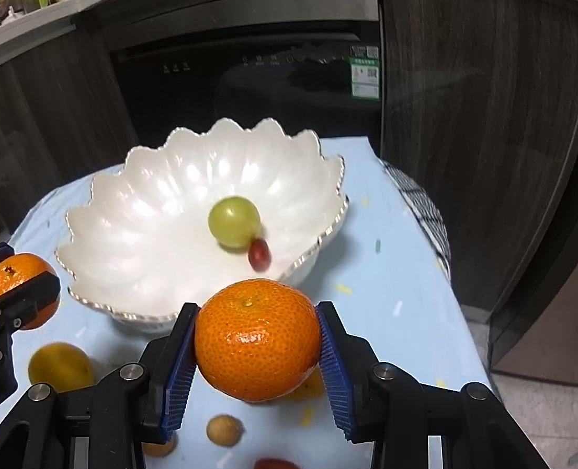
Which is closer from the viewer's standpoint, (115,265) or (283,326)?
(283,326)

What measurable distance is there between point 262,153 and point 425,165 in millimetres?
285

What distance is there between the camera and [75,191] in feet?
1.45

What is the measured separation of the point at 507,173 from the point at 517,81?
154mm

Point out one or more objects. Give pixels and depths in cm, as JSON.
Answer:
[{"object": "lemon", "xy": [60, 364], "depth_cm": 18.5}, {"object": "small round yellow fruit", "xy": [223, 430], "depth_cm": 17.8}, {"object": "small red grape", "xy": [259, 254], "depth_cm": 28.6}, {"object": "green grape", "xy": [233, 222], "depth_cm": 28.6}, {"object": "white scalloped bowl", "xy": [127, 232], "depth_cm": 33.6}]

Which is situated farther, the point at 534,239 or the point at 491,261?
the point at 491,261

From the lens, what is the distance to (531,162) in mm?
395

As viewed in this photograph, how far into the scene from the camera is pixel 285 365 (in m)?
0.09

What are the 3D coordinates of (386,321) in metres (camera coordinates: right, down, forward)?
(0.078, 0.069, 0.242)

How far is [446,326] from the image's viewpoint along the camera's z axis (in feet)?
0.74

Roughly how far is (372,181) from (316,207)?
97mm

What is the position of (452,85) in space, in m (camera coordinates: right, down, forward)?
(0.240, -0.209, 0.384)

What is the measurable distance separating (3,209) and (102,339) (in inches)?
19.39

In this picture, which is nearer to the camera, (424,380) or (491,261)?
(424,380)

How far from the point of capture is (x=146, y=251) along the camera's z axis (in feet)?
1.05

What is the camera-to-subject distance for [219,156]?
389 mm

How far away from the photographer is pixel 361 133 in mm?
504

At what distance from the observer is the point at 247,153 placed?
0.38 metres
